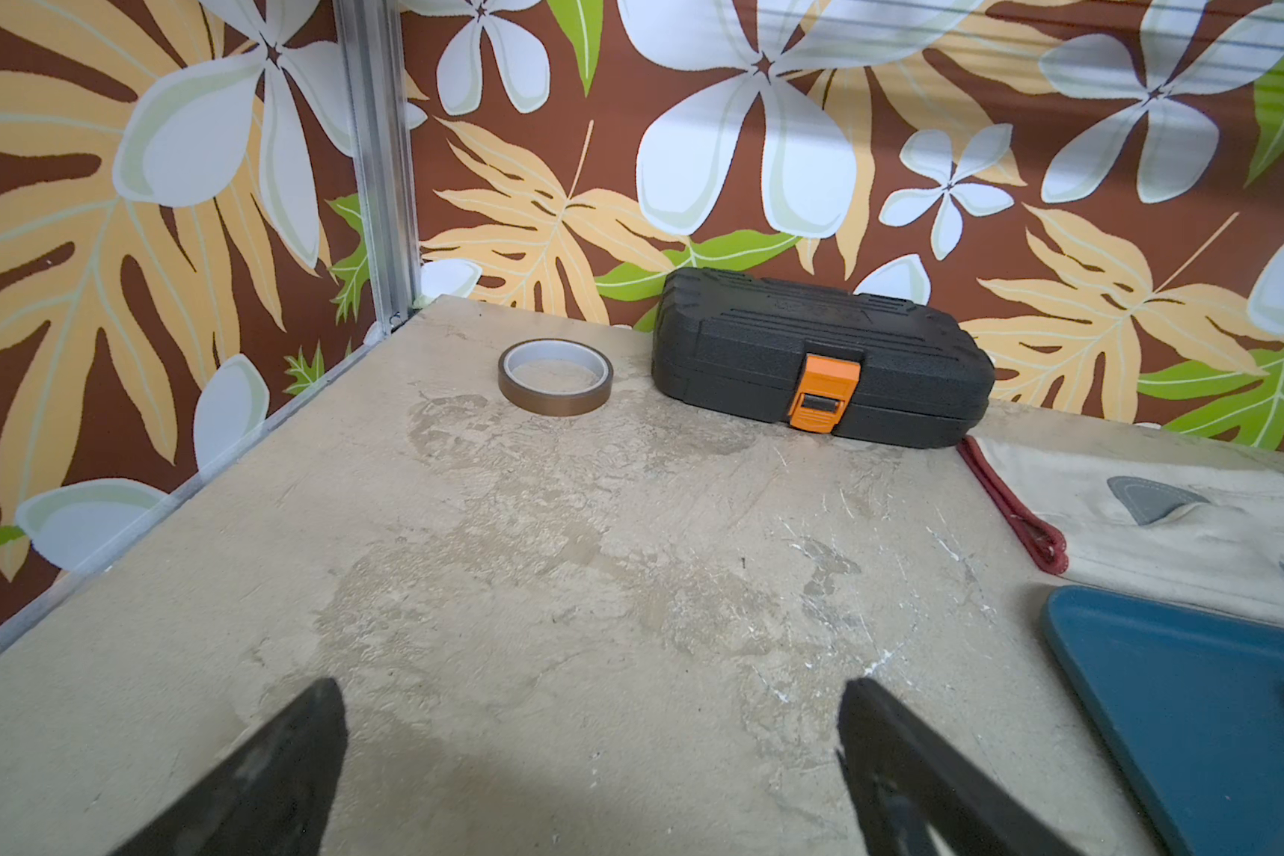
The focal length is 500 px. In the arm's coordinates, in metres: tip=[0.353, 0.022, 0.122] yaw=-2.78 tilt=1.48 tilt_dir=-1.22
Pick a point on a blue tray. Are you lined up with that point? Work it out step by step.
Blue tray: pixel (1188, 684)
Where the gripper would land if it went straight down: below the picture
Error right in the picture ≈ 0.296 m
Error up in the picture ≈ 0.087 m
Picture right, in the arm's axes = (cos(yaw), sin(yaw)) = (cos(-2.78), sin(-2.78)) = (-0.935, -0.354)
Picture up, in the arm's axes = (-sin(yaw), cos(yaw)) = (0.354, -0.935)
Move = error right * picture right + error up * picture up = 0.296 * (-0.935, -0.354) + 0.087 * (0.354, -0.935) = (-0.246, -0.186) m
New position = tip + move = (0.353, 0.022) + (-0.246, -0.186) = (0.107, -0.164) m
Length of the move = sqrt((-0.246)^2 + (-0.186)^2) = 0.308 m
Lined up (within 0.02 m)? 0.308 >= 0.02, so no
